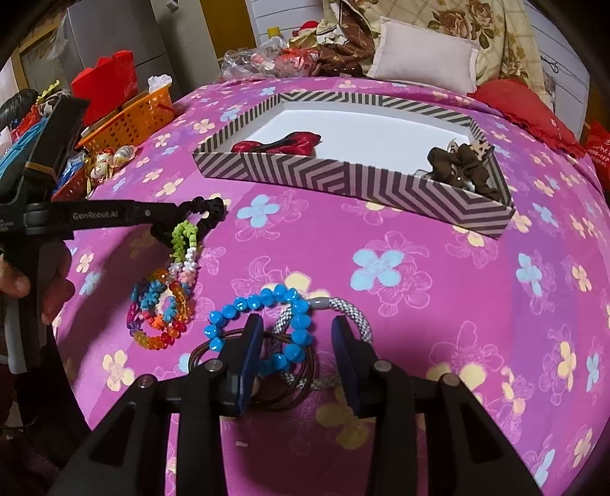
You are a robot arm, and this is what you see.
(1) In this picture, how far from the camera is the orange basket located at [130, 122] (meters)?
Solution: 0.424
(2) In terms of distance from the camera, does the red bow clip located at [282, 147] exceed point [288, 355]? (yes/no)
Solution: yes
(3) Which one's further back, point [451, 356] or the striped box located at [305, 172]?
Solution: striped box located at [305, 172]
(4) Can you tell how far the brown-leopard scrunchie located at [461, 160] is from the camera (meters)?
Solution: 0.159
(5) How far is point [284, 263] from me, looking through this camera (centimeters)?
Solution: 16.7
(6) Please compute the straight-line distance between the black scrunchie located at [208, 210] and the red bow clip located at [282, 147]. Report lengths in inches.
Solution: 4.3
